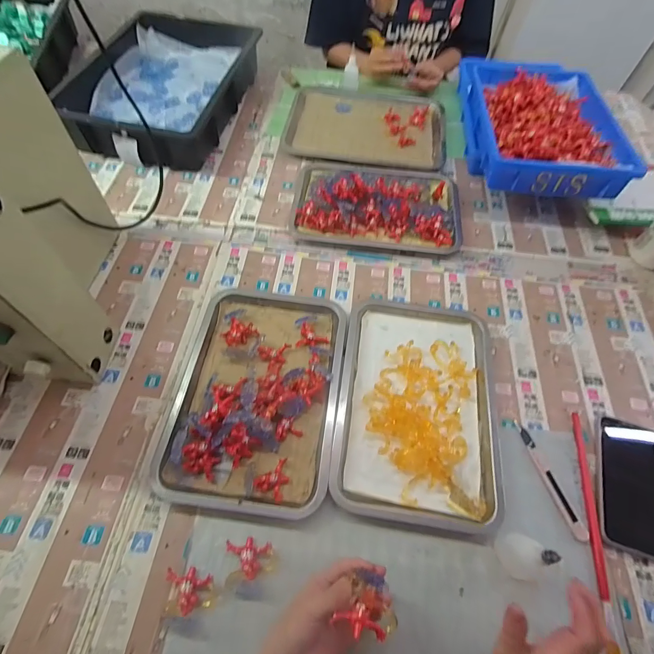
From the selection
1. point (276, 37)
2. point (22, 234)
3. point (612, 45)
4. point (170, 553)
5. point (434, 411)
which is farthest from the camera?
point (276, 37)

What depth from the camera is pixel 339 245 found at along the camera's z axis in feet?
2.220

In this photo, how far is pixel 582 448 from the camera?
0.495 meters

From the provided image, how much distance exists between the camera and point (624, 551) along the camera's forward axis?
44.0cm

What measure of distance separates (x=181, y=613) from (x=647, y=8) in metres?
2.444

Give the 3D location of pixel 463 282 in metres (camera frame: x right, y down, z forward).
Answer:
(0.236, -0.078, 0.640)

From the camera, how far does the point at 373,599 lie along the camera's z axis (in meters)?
0.342

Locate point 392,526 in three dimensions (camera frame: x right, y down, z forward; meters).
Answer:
(0.077, 0.238, 0.440)

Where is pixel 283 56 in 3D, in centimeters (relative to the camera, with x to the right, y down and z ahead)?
(-24.7, -152.3, 208.1)

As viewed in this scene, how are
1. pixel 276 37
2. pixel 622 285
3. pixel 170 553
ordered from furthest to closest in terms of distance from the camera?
pixel 276 37 → pixel 622 285 → pixel 170 553

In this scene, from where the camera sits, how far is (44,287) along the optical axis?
16.15 inches

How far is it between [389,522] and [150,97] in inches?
39.29

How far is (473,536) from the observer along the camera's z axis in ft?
1.432

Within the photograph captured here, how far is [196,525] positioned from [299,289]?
368mm

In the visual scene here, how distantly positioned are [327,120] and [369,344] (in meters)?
0.591

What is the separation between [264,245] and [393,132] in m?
0.437

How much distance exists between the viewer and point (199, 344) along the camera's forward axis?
0.540m

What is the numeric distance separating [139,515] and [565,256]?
2.564ft

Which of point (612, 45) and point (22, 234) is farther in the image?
point (612, 45)

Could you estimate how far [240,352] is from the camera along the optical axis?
0.538m

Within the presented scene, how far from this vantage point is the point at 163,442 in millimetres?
472

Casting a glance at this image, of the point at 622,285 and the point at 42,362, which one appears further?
the point at 622,285

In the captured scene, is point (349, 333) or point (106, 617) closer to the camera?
point (106, 617)
